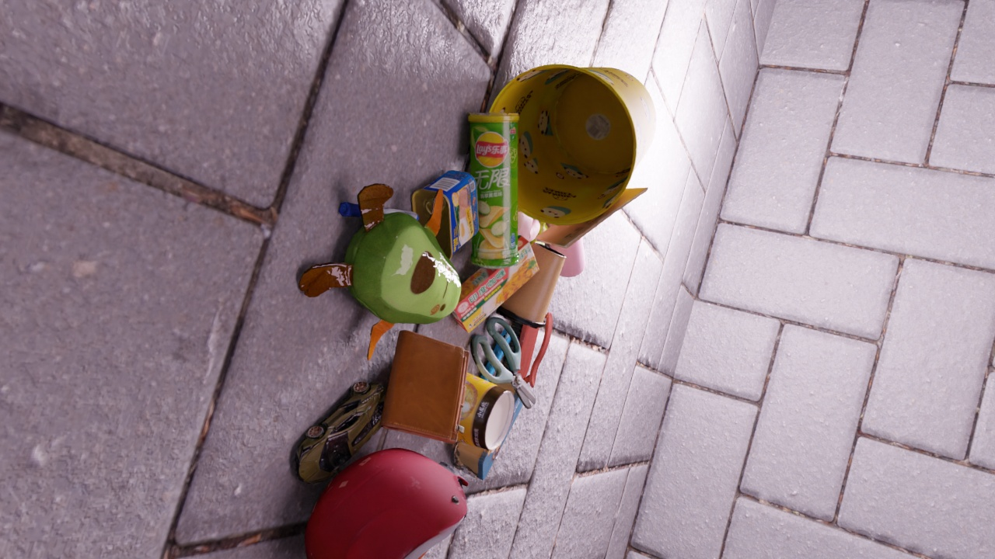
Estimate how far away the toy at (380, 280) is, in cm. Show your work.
Opposite edges: (440, 192), (367, 358)
Physical size parallel to the image plane ≈ 21.9 cm
Apparent size = √((440 - 367)² + (358 - 192)²) = 181 px
Focal length ≈ 710 px
Depth = focal length · physical size / apparent size = 710 · 21.9 / 181 = 85.9 cm
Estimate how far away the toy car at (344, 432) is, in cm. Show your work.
Opposite edges: (296, 473), (384, 387)
Physical size parallel to the image plane ≈ 15.2 cm
Apparent size = √((384 - 296)² + (473 - 387)²) = 123 px
Depth = focal length · physical size / apparent size = 710 · 15.2 / 123 = 87.7 cm
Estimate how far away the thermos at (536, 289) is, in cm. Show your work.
Opposite edges: (555, 250), (519, 320)
Physical size parallel to the image plane ≈ 13.2 cm
Apparent size = √((555 - 519)² + (320 - 250)²) = 79 px
Depth = focal length · physical size / apparent size = 710 · 13.2 / 79 = 118.6 cm
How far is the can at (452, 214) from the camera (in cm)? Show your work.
Opposite edges: (428, 184), (471, 239)
Physical size parallel to the image plane ≈ 9.4 cm
Apparent size = √((471 - 428)² + (239 - 184)²) = 70 px
Depth = focal length · physical size / apparent size = 710 · 9.4 / 70 = 95.3 cm
